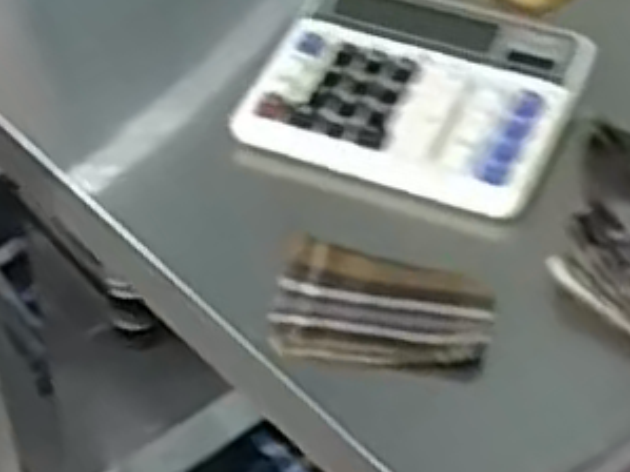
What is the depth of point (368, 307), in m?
0.78
